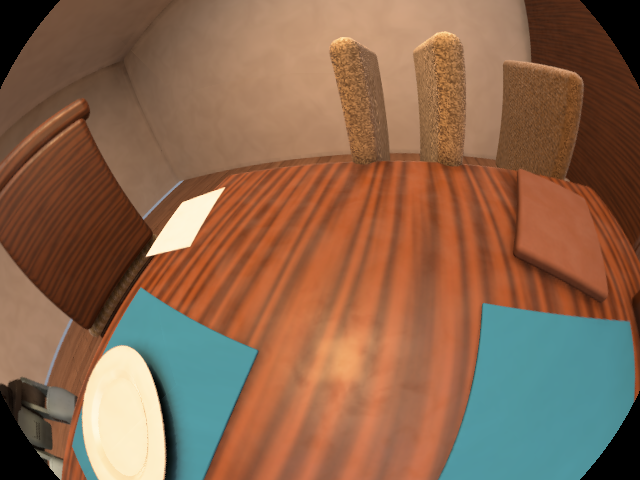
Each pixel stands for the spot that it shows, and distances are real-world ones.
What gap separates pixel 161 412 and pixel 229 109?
304.6 centimetres

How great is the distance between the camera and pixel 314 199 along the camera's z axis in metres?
0.371

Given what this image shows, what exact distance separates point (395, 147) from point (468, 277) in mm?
2278

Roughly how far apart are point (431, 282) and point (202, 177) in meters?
3.934

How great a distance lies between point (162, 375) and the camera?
0.180 m

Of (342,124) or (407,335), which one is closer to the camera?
(407,335)

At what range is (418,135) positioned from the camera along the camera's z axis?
6.239ft

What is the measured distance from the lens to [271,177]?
1.596 ft

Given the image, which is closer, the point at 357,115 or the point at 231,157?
the point at 357,115

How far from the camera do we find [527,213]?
0.201 m

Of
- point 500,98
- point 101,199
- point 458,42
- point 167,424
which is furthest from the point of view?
point 500,98

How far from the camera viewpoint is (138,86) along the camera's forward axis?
208.9 centimetres

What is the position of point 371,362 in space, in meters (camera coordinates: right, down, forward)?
(0.046, 0.110, 0.167)

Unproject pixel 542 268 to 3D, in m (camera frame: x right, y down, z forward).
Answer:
(0.272, 0.035, 0.157)

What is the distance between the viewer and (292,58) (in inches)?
64.71

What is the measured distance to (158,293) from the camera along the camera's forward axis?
0.966 feet

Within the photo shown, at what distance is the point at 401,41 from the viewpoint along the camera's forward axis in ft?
4.068

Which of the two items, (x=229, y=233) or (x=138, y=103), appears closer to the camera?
(x=229, y=233)

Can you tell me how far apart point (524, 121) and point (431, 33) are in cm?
161.6

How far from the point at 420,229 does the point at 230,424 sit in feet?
1.052

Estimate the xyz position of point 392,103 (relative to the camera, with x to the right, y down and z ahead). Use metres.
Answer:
(0.727, -1.369, 1.751)

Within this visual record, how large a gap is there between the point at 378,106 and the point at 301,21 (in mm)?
2012

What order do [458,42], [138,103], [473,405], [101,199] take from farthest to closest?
1. [138,103]
2. [101,199]
3. [458,42]
4. [473,405]
